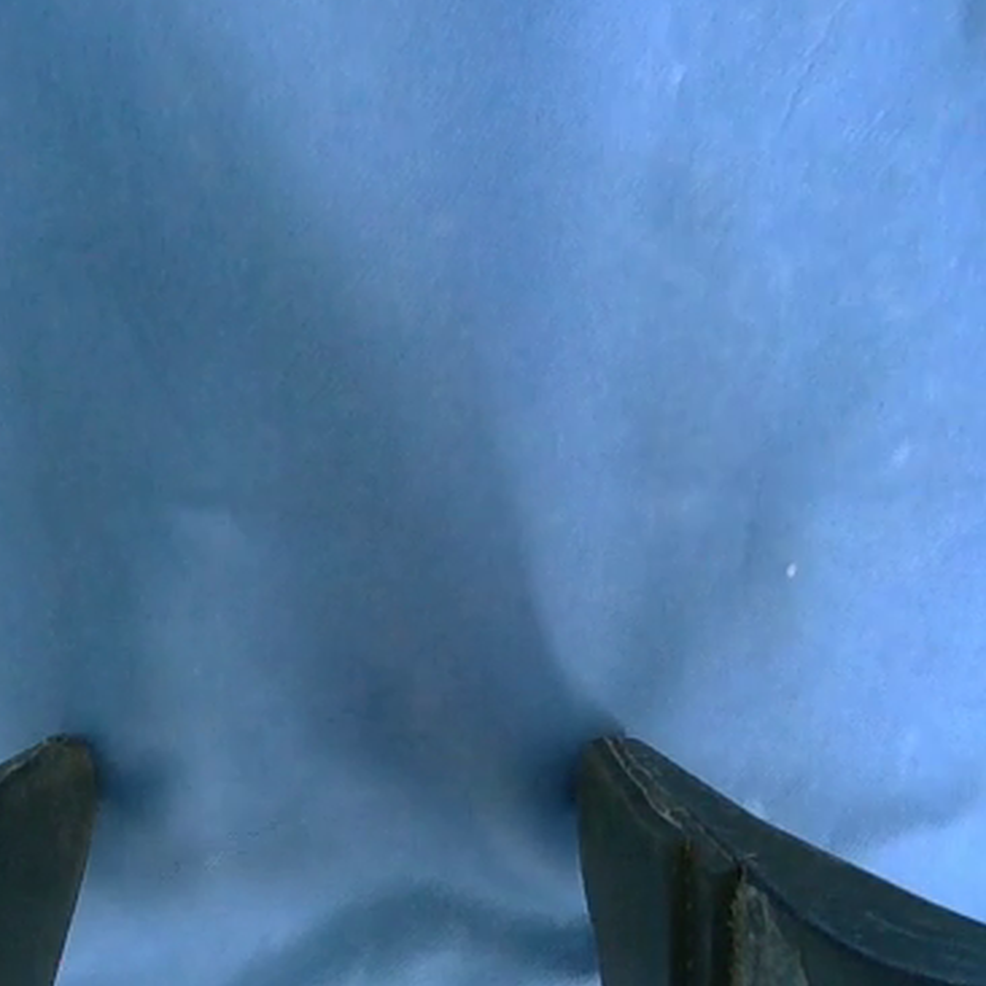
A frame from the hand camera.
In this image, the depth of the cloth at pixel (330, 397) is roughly 117 mm.
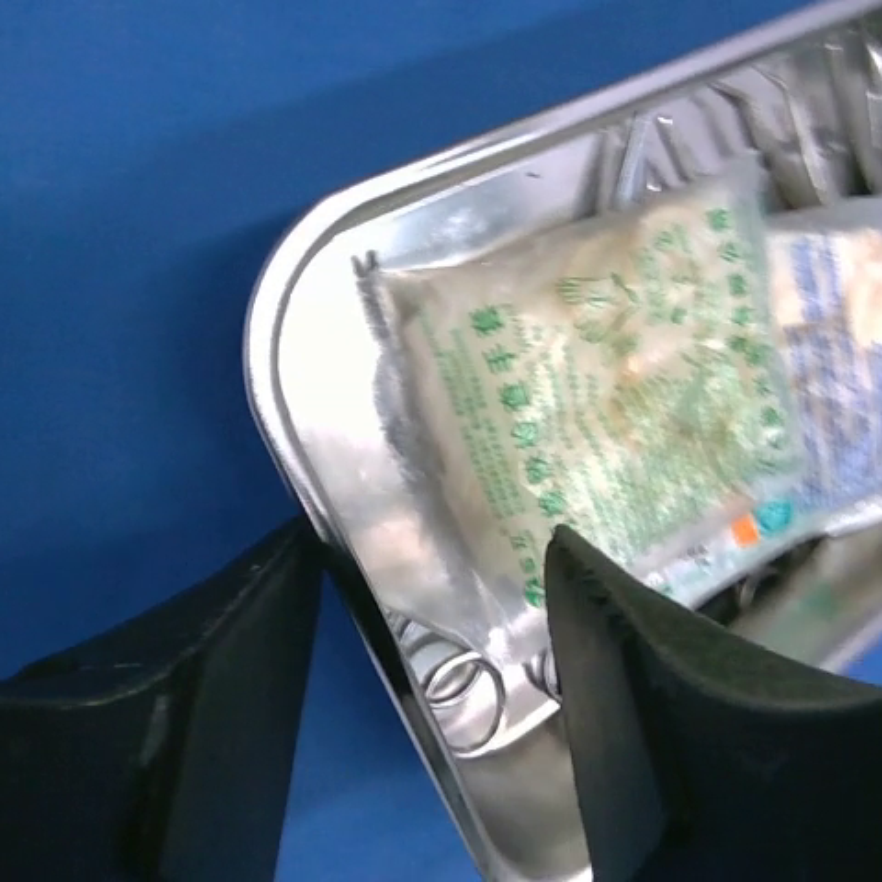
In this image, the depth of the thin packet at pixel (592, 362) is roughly 152 mm.
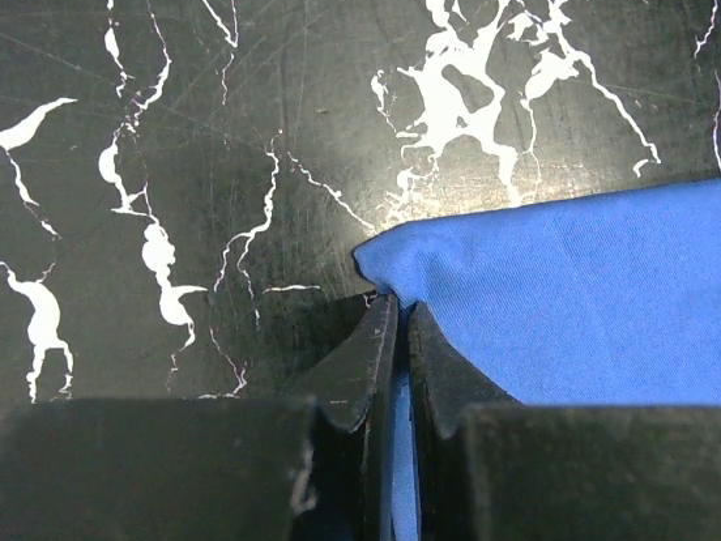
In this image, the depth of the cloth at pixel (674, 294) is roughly 163 mm.
